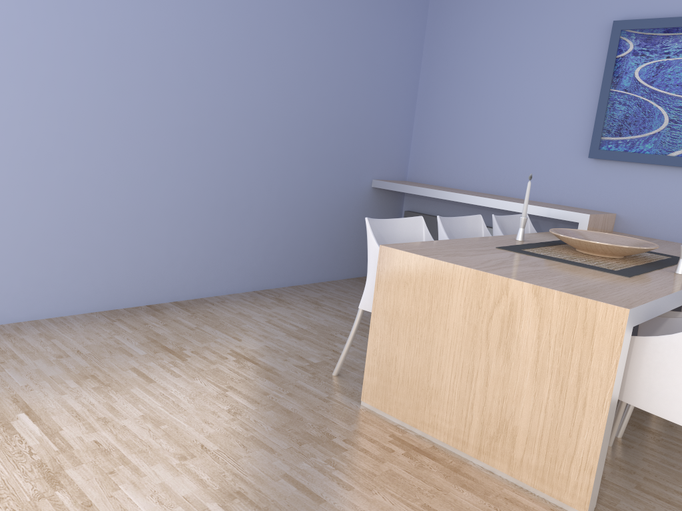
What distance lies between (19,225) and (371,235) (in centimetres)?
183

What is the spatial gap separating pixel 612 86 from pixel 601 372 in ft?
9.01

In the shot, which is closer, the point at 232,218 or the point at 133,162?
the point at 133,162

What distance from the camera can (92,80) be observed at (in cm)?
315

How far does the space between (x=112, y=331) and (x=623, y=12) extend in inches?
149

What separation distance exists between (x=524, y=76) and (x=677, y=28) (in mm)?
1051

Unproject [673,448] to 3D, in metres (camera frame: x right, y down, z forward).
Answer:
(1.41, 0.82, 2.50)

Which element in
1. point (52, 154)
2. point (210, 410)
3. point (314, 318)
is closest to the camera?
point (210, 410)

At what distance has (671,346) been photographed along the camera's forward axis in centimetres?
186

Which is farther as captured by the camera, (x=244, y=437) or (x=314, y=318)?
(x=314, y=318)

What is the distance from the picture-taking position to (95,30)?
10.2 ft

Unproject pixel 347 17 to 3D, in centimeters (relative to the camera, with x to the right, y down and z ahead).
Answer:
(5, -176, 436)

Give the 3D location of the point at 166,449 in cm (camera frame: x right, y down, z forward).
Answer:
(-61, 68, 207)

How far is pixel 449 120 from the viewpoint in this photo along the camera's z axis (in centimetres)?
491

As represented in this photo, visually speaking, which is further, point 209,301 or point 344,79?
point 344,79

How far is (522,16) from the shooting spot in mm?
4416

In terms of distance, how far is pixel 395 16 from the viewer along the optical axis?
4723 mm

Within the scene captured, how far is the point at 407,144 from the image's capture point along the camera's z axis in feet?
16.9

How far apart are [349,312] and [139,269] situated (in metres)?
1.37

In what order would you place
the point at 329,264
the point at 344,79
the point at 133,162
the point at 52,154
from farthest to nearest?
the point at 329,264 → the point at 344,79 → the point at 133,162 → the point at 52,154

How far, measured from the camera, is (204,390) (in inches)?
101

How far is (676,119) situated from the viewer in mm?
3687

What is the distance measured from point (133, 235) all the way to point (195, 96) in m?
0.92
